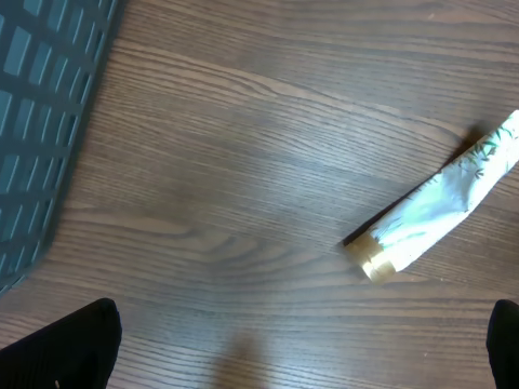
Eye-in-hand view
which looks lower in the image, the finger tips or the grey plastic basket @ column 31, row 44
the finger tips

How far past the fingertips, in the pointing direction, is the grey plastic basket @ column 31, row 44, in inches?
5.8in

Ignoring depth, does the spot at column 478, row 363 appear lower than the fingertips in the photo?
yes

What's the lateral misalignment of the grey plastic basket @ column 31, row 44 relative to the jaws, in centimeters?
left 15.4cm

